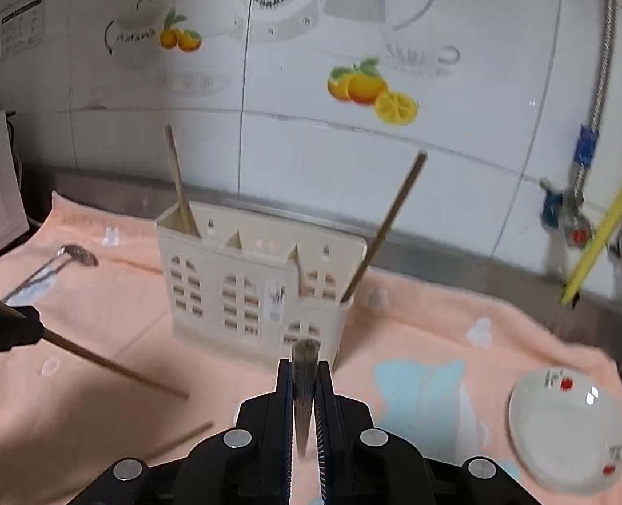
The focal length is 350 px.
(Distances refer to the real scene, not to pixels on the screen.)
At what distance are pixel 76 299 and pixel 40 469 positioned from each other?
247mm

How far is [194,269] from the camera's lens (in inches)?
12.35

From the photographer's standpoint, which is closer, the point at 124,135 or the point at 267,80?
the point at 267,80

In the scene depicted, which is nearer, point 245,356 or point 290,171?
point 245,356

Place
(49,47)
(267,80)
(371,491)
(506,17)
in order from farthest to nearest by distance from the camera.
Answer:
1. (49,47)
2. (267,80)
3. (506,17)
4. (371,491)

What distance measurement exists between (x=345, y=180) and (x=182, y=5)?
305 mm

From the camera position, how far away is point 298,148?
1.317ft

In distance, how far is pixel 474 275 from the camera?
15.32 inches

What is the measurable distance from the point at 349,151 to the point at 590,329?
401mm

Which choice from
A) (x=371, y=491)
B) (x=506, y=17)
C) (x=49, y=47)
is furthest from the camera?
(x=49, y=47)

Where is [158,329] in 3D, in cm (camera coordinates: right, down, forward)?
(-18.1, 9.0, 38.3)

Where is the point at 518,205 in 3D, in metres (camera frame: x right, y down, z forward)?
(0.239, -0.059, 0.354)

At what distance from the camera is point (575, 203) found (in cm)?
29.4

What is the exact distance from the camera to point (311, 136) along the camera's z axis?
1.280ft

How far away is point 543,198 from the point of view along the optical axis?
34.0cm

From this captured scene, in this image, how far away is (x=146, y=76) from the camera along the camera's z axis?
1.306 ft

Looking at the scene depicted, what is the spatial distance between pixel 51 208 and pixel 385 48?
621 millimetres

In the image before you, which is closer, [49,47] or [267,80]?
[267,80]

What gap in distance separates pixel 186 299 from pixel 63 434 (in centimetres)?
19.4

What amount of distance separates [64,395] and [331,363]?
0.950 ft

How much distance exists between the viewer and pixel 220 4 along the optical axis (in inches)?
12.98

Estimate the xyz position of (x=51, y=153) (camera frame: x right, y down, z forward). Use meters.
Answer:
(-0.483, -0.199, 0.511)

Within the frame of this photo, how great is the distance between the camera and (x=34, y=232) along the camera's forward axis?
0.54 meters
